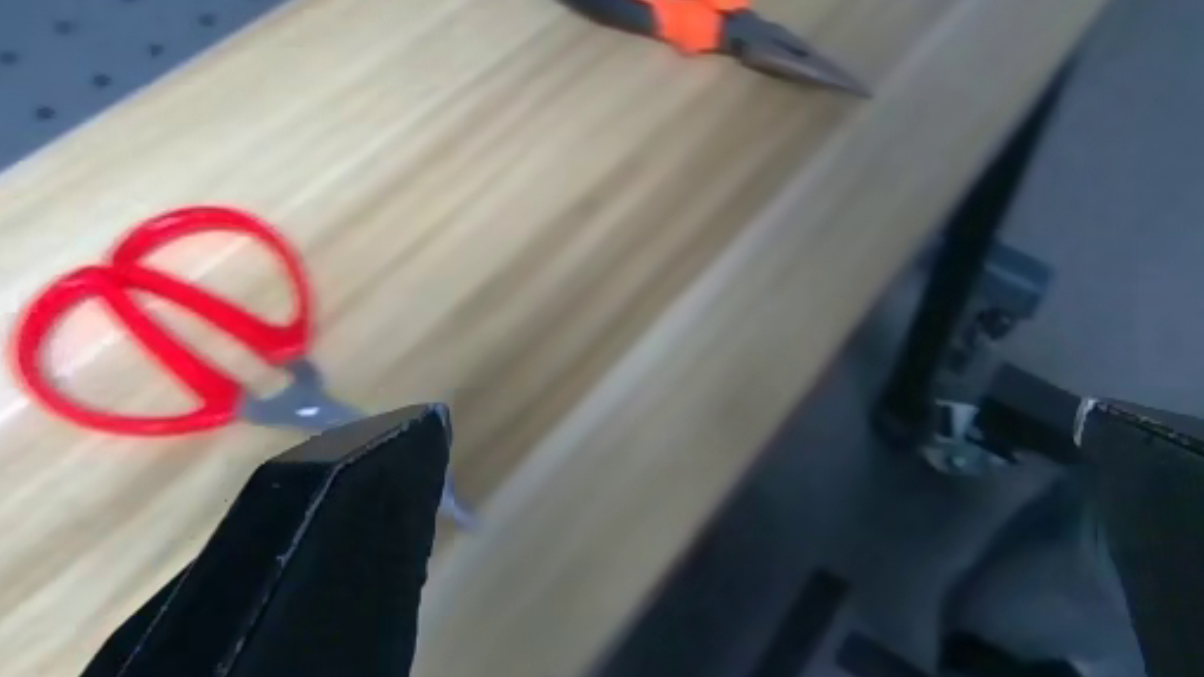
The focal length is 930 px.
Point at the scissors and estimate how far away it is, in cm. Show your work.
Location: (117, 280)
Endpoints: (19, 323), (310, 318)
Apparent span = sqrt((310 - 19)^2 + (323 - 318)^2) = 291 px
Real span ≈ 9.3 cm
Depth = focal length * real span / apparent span = 930 * 9.3 / 291 = 29.7 cm
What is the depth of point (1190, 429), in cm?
8.6
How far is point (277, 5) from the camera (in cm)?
40.7
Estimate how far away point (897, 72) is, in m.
0.391
